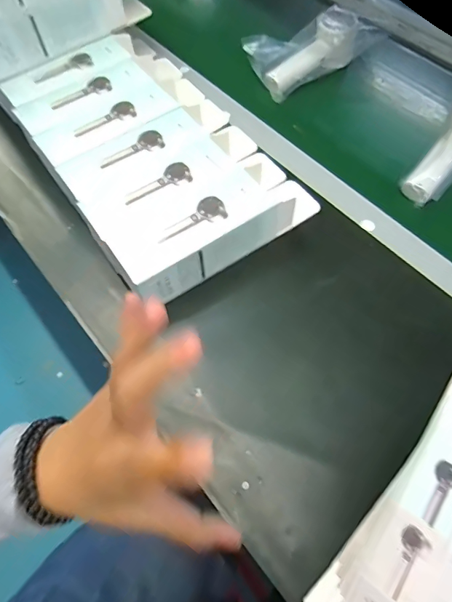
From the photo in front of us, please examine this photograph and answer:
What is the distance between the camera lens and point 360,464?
352 mm

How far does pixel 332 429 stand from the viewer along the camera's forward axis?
1.228ft

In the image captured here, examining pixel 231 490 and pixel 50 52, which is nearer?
pixel 231 490

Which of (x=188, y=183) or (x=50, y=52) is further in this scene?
(x=50, y=52)

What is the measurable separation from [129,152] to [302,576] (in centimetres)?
42.3

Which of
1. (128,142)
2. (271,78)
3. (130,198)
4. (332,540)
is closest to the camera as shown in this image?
(332,540)

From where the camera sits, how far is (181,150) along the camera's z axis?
459mm

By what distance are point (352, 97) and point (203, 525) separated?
595mm

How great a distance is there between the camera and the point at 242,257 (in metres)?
0.457

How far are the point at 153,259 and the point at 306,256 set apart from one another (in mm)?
178

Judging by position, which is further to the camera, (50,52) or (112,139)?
(50,52)

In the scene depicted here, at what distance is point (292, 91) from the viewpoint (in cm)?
59.5

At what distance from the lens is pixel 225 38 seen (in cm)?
93.6

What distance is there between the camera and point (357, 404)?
387 mm

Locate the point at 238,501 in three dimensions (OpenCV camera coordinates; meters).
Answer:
(0.010, 0.163, 0.345)

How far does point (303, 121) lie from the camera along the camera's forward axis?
22.86 inches

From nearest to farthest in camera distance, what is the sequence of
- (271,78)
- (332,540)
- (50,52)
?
(332,540) → (50,52) → (271,78)

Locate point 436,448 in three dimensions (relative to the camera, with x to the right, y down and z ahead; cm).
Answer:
(15.5, 10.9, 31.2)

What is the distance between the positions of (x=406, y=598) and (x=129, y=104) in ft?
1.714

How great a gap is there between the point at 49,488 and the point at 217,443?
160mm

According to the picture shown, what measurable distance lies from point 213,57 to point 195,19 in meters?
0.082

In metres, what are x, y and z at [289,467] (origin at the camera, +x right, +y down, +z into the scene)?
(0.053, 0.141, 0.359)

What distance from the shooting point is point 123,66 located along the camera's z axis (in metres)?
0.534
